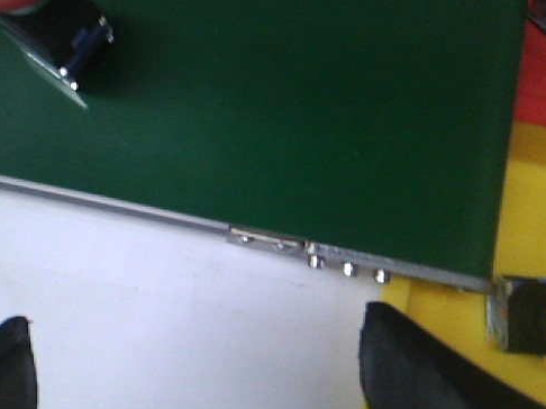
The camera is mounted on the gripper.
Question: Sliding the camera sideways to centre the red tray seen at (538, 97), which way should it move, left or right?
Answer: right

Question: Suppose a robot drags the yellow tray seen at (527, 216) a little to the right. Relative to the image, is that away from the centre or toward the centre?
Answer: away from the centre

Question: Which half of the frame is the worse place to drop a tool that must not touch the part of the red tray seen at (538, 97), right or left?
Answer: right

